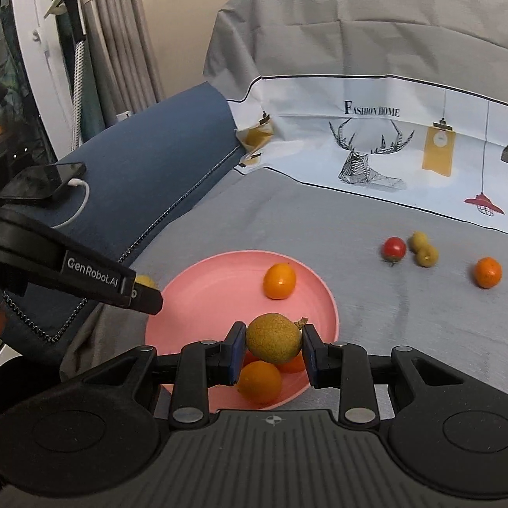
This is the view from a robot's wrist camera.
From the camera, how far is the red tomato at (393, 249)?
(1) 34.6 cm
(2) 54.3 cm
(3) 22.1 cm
1
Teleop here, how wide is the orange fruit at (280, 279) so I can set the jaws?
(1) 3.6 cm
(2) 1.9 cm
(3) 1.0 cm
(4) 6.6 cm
1
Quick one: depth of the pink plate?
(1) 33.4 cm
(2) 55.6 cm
1
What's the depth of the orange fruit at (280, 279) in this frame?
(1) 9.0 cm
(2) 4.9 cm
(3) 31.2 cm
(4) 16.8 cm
3
